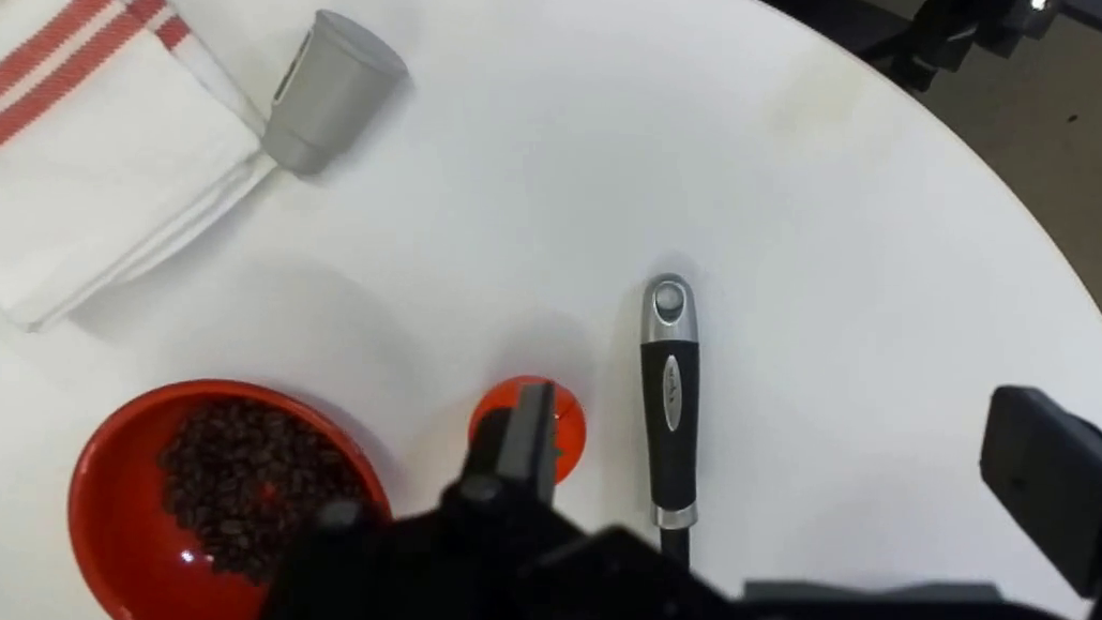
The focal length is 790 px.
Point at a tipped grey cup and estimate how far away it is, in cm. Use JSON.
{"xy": [331, 96], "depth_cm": 37.3}
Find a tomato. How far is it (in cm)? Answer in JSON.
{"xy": [571, 435], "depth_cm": 38.6}
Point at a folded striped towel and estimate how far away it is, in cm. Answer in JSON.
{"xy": [95, 149], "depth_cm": 36.5}
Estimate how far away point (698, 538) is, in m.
0.438
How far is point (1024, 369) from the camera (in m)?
0.409
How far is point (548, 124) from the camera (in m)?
0.391
